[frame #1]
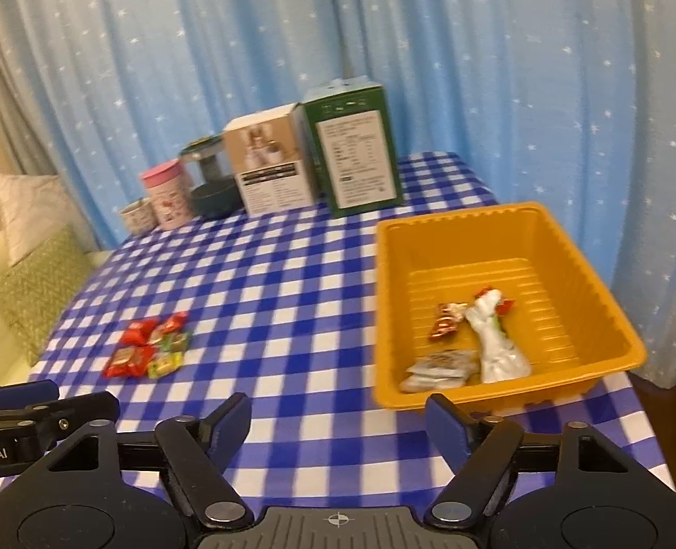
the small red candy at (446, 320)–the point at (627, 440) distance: 21 centimeters
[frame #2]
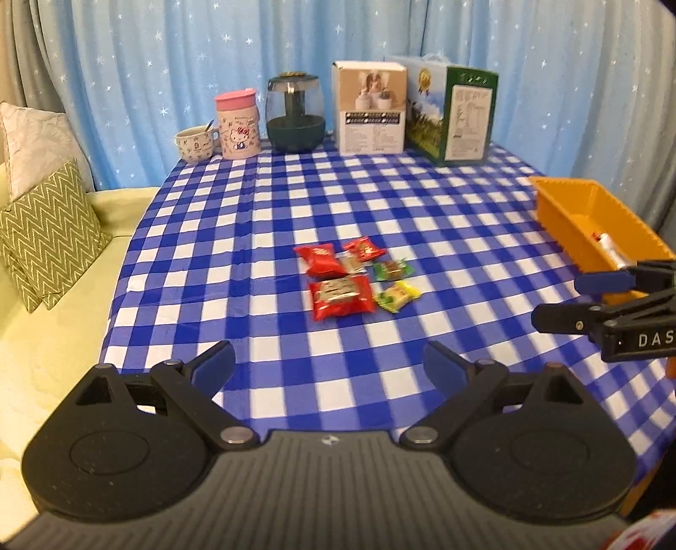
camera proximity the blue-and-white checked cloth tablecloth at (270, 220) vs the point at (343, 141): the blue-and-white checked cloth tablecloth at (270, 220)
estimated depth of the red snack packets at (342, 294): 29 centimeters
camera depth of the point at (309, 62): 75 centimeters
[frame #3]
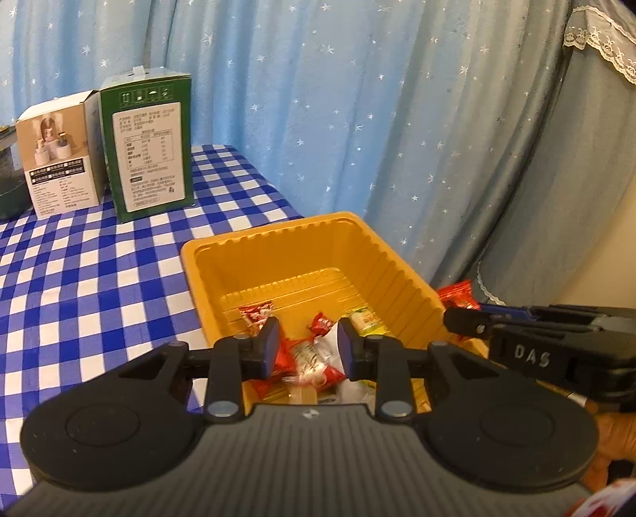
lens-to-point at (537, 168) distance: 76 centimeters
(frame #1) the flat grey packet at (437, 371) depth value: 28 centimeters
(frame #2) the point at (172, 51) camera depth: 70 centimeters
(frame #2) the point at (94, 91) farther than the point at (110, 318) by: 46 centimeters
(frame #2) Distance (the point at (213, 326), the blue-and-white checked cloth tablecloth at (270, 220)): 18 centimeters
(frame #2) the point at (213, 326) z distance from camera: 30 centimeters
